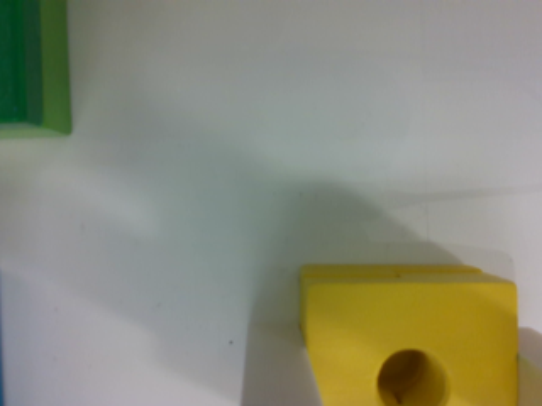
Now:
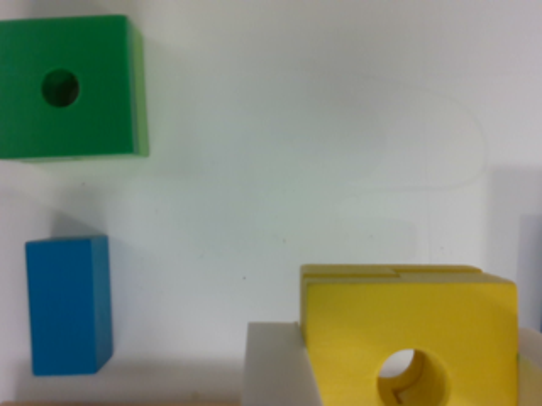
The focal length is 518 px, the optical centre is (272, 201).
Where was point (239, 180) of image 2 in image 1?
[224, 176]
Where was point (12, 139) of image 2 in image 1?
out of view
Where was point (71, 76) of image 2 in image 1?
out of view
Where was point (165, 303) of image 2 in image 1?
[95, 384]
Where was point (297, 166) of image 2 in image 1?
[321, 155]
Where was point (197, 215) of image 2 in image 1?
[152, 235]
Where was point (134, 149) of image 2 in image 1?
[31, 116]
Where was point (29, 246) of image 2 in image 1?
out of view
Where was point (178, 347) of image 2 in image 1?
out of view
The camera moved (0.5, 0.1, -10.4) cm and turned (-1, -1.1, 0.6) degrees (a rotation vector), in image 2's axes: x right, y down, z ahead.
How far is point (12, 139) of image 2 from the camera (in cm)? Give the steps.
Same point in image 1: out of view, so can't triangulate
Depth by eye ≈ 23.0 cm
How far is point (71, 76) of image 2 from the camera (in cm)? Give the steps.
Same point in image 1: out of view, so can't triangulate
Depth by eye ≈ 23.7 cm
